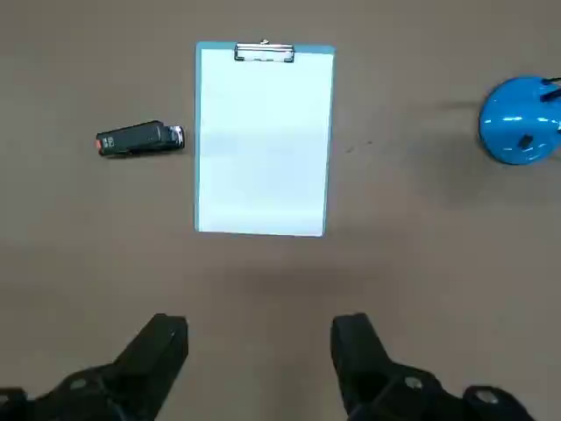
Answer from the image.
depth at the surface at [459, 353] (centimeters)	60.8
true distance the surface at [38, 204] to the surface at [508, 117] (centimeters)	79.0
the surface at [38, 204] depth (from camera) (centimeters)	58.1
depth of the surface at [456, 296] (centimeters)	59.3
lens-to-surface at [252, 195] distance (centimeters)	57.2
straight-line distance the surface at [266, 51] to the surface at [459, 353] (centimeters)	62.0
